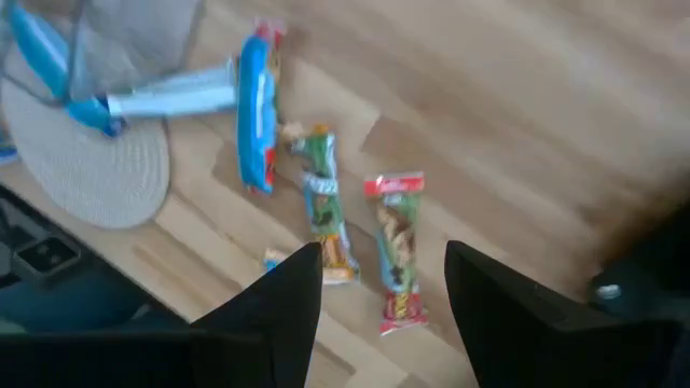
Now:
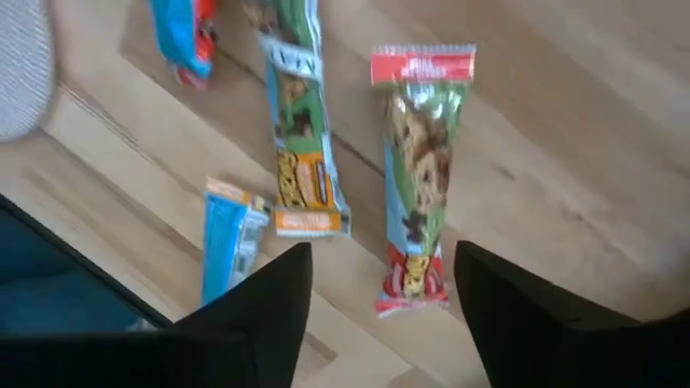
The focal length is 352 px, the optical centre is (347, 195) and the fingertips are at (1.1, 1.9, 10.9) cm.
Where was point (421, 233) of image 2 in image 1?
[401, 279]
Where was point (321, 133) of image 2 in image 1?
[339, 223]
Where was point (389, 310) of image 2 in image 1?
[388, 331]
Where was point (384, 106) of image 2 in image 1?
[374, 208]
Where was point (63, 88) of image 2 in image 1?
[170, 196]
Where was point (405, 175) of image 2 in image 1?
[389, 245]
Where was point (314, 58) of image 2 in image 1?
[333, 183]
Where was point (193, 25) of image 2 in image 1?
[264, 168]
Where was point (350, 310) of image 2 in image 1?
[363, 333]
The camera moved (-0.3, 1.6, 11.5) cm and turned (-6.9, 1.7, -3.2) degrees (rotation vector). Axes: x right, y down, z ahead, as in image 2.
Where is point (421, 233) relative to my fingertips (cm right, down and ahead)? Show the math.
Same point in image 1: (401, 279)
Lens distortion: small
Corrected for the turn = (401, 279) rotated by (6.9, -1.7, 3.2) degrees = (386, 238)
Disparity in x = 386 - 421 = -35 px
Pixels from centre = 386 - 347 = 39 px
Depth = (focal length * move right - pixels from centre * move ahead) / disparity = (352 * (-0.3) - 39 * 11.5) / (-35) = (-105.6 - 448.5) / (-35) = -554.1 / (-35) = 15.8 cm
Right of the camera = (x - centre x) * depth / focal length = (421 - 347) * 15.8 / 352 = 3.3 cm
Down from the camera = (y - centre y) * depth / focal length = (233 - 195) * 15.8 / 352 = 1.7 cm
Offset = (right, down, depth) - fingertips = (3.3, 1.7, 15.8) - (1.1, 1.9, 10.9) = (2.2, -0.2, 4.9) cm
Between the fingers? no
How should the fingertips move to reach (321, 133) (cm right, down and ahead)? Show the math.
Same point in image 1: (339, 223)
Lens distortion: small
Corrected for the turn = (339, 223) rotated by (6.9, -1.7, 3.2) degrees = (328, 180)
Disparity in y = 180 - 133 = 47 px
Pixels from centre = 180 - 195 = -15 px
Depth = (focal length * move down - pixels from centre * move ahead) / disparity = (352 * 1.6 - (-15) * 11.5) / 47 = (563.2 - (-172.5)) / 47 = 735.7 / 47 = 15.7 cm
Right of the camera = (x - centre x) * depth / focal length = (321 - 347) * 15.7 / 352 = -1.2 cm
Down from the camera = (y - centre y) * depth / focal length = (133 - 195) * 15.7 / 352 = -2.8 cm
Offset = (right, down, depth) - fingertips = (-1.2, -2.8, 15.7) - (1.1, 1.9, 10.9) = (-2.3, -4.7, 4.8) cm
Between the fingers? no
